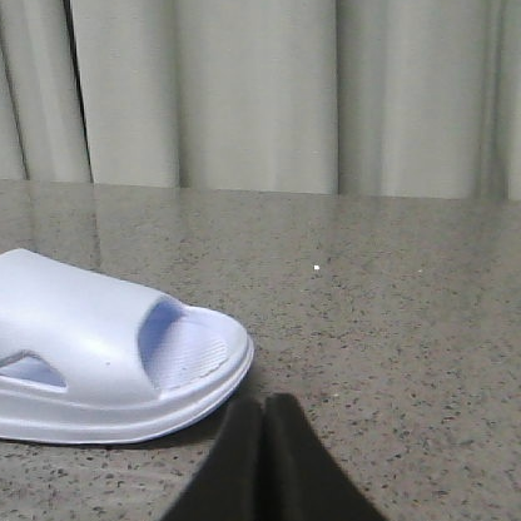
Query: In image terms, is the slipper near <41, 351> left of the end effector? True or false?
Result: true
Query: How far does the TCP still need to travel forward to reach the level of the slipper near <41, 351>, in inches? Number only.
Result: 5.0
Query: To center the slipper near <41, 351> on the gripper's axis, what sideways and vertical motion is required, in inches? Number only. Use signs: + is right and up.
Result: (-3.5, -1.8)
